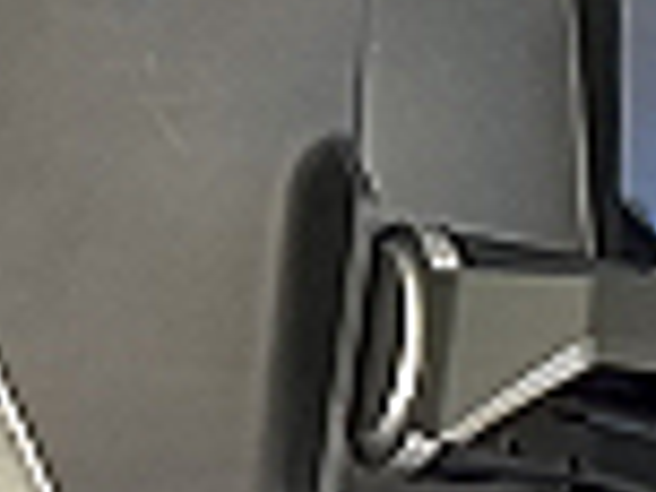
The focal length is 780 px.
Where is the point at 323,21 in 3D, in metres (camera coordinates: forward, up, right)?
(0.464, 0.133, -0.002)

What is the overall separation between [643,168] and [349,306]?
263mm

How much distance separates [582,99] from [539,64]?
41 mm

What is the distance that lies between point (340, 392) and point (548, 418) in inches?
4.37

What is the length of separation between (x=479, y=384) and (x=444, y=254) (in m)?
0.085

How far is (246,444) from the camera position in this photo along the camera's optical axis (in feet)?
1.312

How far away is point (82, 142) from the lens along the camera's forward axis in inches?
16.08

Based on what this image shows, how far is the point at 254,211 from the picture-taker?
42.5cm

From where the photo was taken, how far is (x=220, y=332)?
0.407 meters

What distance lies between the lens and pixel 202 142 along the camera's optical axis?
426mm

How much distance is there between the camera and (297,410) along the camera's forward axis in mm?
410

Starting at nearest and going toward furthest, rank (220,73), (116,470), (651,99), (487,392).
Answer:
(487,392), (116,470), (220,73), (651,99)

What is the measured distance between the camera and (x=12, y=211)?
1.289 feet

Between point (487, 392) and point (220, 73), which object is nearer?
point (487, 392)

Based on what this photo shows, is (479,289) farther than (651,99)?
No

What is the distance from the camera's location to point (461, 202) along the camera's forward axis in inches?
19.98

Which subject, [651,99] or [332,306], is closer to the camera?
[332,306]

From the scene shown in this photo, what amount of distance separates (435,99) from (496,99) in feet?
0.162

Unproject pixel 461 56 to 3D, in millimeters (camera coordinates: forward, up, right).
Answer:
(541, 133, 94)

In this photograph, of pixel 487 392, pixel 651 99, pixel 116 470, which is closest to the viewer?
pixel 487 392

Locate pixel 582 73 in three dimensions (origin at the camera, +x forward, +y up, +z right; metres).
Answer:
(0.568, 0.128, 0.189)

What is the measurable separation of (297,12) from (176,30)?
2.83 inches

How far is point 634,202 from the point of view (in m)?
0.523
